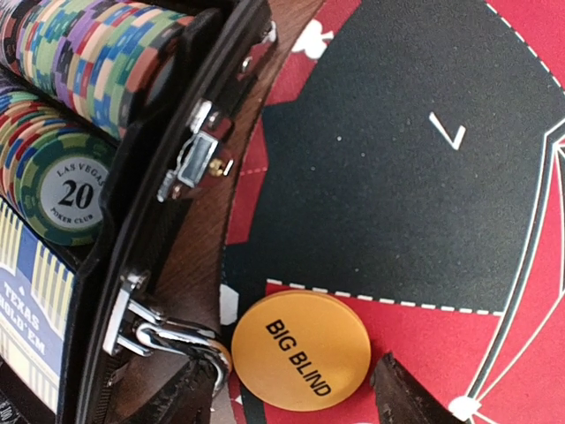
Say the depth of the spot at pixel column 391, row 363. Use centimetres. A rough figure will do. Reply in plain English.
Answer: In this image, the depth of the spot at pixel column 391, row 363 is roughly 8 centimetres.
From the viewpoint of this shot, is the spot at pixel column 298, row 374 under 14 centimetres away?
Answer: yes
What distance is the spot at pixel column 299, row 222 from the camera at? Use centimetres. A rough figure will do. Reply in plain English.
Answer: From where the picture was taken, the spot at pixel column 299, row 222 is about 9 centimetres away.
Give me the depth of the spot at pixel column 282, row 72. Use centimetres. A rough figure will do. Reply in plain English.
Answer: The spot at pixel column 282, row 72 is at a depth of 9 centimetres.
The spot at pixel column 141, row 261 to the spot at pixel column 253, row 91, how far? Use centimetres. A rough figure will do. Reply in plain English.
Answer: The real-world distance between the spot at pixel column 141, row 261 and the spot at pixel column 253, row 91 is approximately 6 centimetres.
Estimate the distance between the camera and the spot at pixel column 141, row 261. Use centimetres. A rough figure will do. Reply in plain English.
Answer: The spot at pixel column 141, row 261 appears at a camera distance of 8 centimetres.
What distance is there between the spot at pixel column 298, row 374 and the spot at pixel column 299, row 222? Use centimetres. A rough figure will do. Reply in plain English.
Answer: The distance separating the spot at pixel column 298, row 374 and the spot at pixel column 299, row 222 is roughly 5 centimetres.
